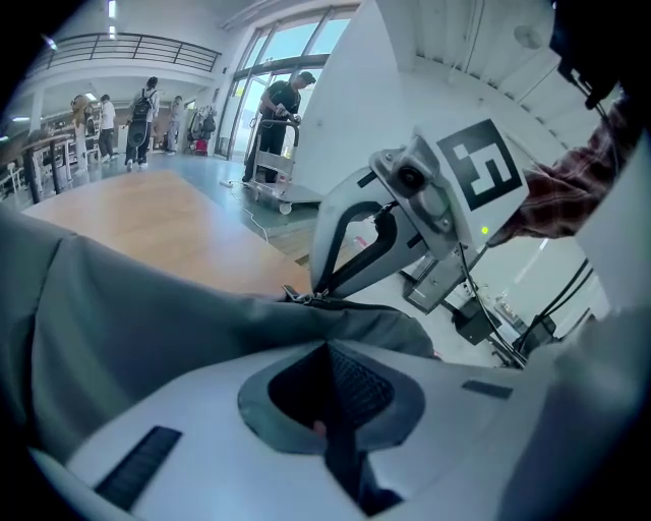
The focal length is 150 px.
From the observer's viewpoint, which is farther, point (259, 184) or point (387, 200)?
point (259, 184)

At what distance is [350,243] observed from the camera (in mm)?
2100

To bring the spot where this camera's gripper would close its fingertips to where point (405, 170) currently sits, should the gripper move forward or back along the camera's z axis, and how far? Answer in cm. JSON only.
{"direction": "back", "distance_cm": 2.3}

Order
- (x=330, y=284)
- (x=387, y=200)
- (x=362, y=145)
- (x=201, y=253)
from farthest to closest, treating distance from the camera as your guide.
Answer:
1. (x=362, y=145)
2. (x=201, y=253)
3. (x=330, y=284)
4. (x=387, y=200)

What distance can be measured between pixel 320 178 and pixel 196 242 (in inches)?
96.79

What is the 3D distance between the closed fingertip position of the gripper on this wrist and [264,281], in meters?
0.118

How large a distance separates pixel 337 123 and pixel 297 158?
85.8 cm

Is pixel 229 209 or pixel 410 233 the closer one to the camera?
pixel 410 233

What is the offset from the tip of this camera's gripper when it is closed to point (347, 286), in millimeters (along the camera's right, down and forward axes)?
(12, -33, 20)

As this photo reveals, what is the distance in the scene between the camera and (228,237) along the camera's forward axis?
8.67 inches

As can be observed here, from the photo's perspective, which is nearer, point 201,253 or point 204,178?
point 201,253

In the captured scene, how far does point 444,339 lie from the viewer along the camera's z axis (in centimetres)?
142.0

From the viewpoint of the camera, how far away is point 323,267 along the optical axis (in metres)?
0.129

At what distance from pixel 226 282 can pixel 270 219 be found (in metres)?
1.397

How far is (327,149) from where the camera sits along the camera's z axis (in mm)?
2045

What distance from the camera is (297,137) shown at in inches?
42.78

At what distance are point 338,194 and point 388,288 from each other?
1.873 meters

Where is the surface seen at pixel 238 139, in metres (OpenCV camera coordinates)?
(-2.390, -3.430, 3.259)

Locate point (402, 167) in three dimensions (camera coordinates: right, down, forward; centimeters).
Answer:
(5.2, -6.4, 8.7)

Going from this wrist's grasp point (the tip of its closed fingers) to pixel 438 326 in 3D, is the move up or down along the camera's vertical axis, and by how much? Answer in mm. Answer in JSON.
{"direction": "down", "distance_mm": 740}

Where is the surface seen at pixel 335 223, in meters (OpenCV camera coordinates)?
(0.009, -0.032, 0.121)

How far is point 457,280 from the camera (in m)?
1.406

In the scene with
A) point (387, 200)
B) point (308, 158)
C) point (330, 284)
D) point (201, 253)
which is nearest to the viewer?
point (387, 200)

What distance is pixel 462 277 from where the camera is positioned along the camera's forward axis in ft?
4.515

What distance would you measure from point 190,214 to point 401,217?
0.344 metres

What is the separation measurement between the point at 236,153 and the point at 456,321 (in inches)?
242.74

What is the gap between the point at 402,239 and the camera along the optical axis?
0.374ft
